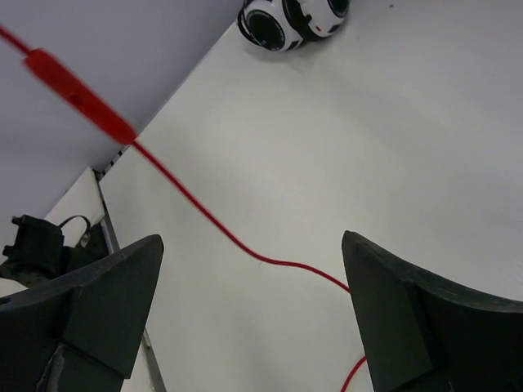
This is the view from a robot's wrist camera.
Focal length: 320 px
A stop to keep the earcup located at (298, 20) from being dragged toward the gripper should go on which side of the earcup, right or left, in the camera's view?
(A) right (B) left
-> B
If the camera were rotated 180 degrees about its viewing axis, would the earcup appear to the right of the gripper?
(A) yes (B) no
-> B
